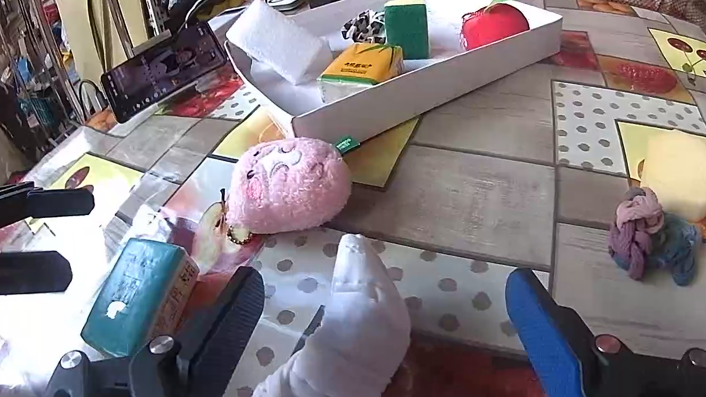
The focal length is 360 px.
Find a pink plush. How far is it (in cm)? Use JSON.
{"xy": [287, 185], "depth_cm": 18.2}
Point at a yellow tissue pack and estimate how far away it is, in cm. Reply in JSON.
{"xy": [364, 65], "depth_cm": 29.0}
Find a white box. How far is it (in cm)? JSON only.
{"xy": [451, 73], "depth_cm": 26.9}
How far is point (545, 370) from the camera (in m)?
0.077
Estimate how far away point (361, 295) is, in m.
0.126
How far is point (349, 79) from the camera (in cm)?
27.9
